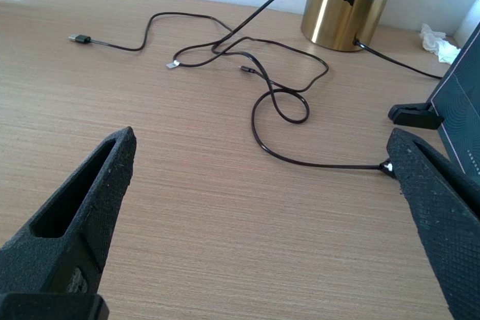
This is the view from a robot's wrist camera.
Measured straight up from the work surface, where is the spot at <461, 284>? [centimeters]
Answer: 20.0 cm
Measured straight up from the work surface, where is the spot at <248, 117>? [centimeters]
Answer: 0.0 cm
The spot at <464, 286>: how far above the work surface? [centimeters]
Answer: 20.1 cm
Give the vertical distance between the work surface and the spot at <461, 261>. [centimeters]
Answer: 20.4 cm
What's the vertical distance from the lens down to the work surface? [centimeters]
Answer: 27.6 cm
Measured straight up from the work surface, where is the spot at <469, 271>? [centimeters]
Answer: 20.5 cm
